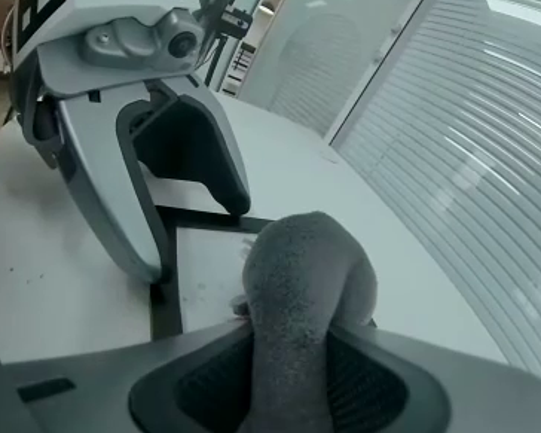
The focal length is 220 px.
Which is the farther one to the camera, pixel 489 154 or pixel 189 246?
pixel 489 154

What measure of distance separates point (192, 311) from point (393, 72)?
0.661m

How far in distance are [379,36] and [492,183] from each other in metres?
0.501

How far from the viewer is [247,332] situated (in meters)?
0.087

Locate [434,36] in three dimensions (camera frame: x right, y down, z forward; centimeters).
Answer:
(38.0, -43.2, 36.0)

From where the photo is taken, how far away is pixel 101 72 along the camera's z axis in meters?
0.085

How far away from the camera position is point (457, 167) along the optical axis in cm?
34.3

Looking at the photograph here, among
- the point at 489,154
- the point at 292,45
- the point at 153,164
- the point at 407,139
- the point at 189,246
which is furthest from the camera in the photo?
the point at 292,45

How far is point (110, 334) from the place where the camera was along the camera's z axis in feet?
0.295

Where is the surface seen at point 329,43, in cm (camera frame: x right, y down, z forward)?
(20.1, -62.7, 67.3)

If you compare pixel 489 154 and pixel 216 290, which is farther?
pixel 489 154

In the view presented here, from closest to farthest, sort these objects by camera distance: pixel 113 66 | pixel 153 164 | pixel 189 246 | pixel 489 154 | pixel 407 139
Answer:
pixel 113 66
pixel 189 246
pixel 153 164
pixel 489 154
pixel 407 139

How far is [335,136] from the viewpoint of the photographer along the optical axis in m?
0.607

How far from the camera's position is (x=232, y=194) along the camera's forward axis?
16.2 centimetres

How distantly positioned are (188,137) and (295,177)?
0.194 metres

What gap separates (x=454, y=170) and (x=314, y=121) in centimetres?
48.8

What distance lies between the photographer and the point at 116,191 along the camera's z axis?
3.36 inches

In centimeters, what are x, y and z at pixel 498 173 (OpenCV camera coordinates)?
(39.1, -7.4, 27.1)

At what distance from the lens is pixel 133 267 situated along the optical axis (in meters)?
0.088

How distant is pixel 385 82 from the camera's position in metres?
0.490

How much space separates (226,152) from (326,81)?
70.5cm

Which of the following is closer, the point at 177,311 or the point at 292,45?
the point at 177,311

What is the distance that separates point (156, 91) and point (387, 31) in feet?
2.181
